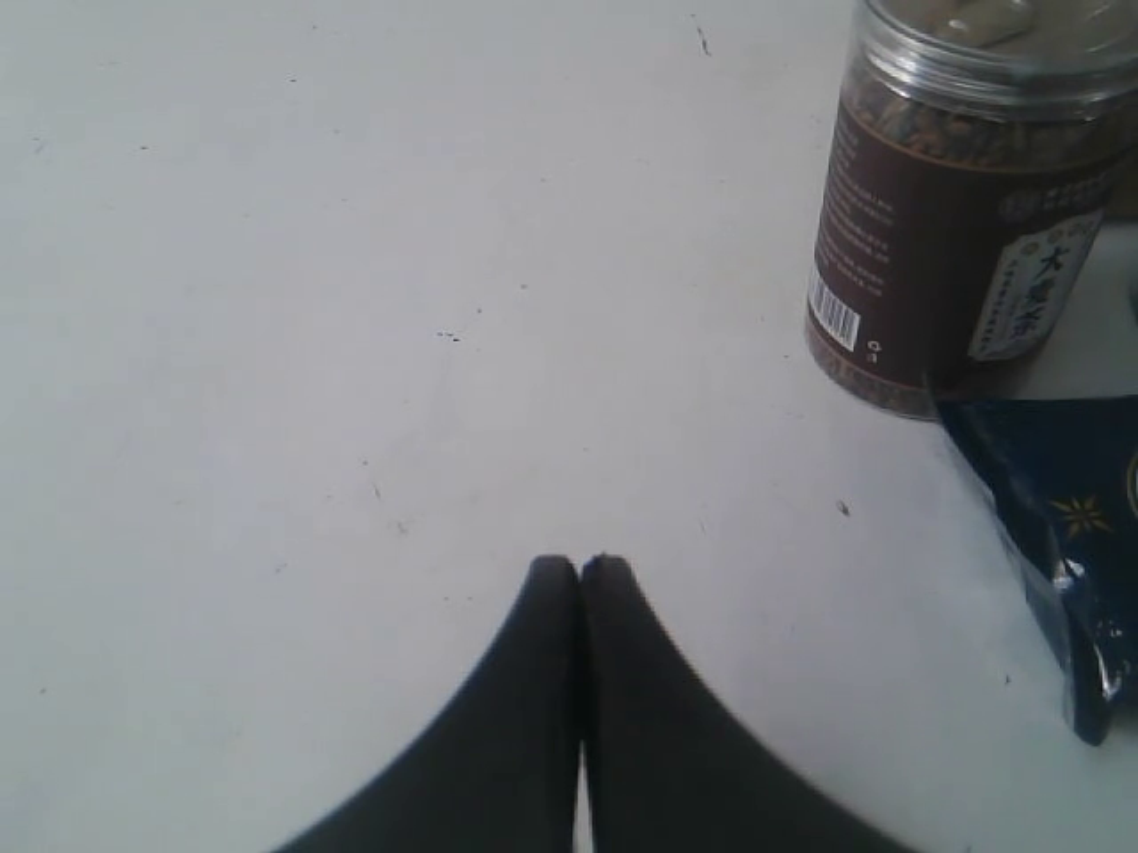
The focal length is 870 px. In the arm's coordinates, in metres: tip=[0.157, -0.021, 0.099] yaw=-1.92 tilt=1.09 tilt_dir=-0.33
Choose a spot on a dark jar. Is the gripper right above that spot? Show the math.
Dark jar: at (961, 214)
Where the gripper would land: (592, 846)
Gap right in the image: about 0.095 m
Gap up in the image: about 0.120 m
Image right, in the arm's axes = (cos(yaw), sin(yaw)) = (cos(-1.92), sin(-1.92)) = (-0.342, -0.940)
Image up, in the arm's axes = (-sin(yaw), cos(yaw)) = (0.940, -0.342)
Move = gap right * image right + gap up * image up = 0.095 * (-0.342, -0.940) + 0.120 * (0.940, -0.342) = (0.080, -0.130) m
New position = tip + move = (0.157, -0.021) + (0.080, -0.130) = (0.237, -0.151) m
Distance to move = sqrt(0.080^2 + (-0.130)^2) = 0.153 m
Lined up (within 0.02 m)? 0.153 >= 0.02, so no
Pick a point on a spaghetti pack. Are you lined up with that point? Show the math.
Spaghetti pack: at (1069, 567)
Where the gripper would land: (592, 846)
Gap right in the image: about 0.114 m
Gap up in the image: about 0.051 m
Image right, in the arm's axes = (cos(yaw), sin(yaw)) = (cos(-1.92), sin(-1.92)) = (-0.342, -0.940)
Image up, in the arm's axes = (-sin(yaw), cos(yaw)) = (0.940, -0.342)
Move = gap right * image right + gap up * image up = 0.114 * (-0.342, -0.940) + 0.051 * (0.940, -0.342) = (0.009, -0.125) m
New position = tip + move = (0.157, -0.021) + (0.009, -0.125) = (0.166, -0.146) m
Distance to move = sqrt(0.009^2 + (-0.125)^2) = 0.125 m
Lined up (within 0.02 m)? 0.125 >= 0.02, so no
